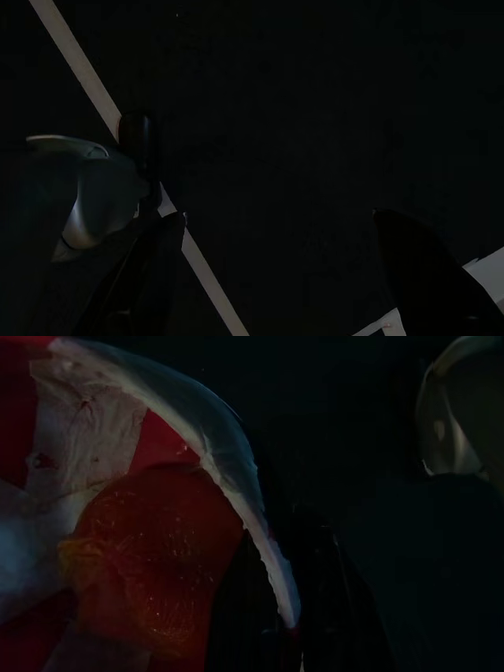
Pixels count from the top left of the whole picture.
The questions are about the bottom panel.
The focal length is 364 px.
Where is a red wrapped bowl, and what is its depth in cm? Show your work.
Location: (110, 538)
Edges: (119, 639), (175, 465)
Span in the image = √((175 − 119)² + (639 − 465)²) = 183 px
Actual span ≈ 5.7 cm
Distance from the camera = focal length × actual span ÷ span in the image = 364 × 5.7 ÷ 183 = 11.3 cm
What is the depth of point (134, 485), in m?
0.11
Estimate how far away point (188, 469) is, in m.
0.11
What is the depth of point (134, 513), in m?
0.10
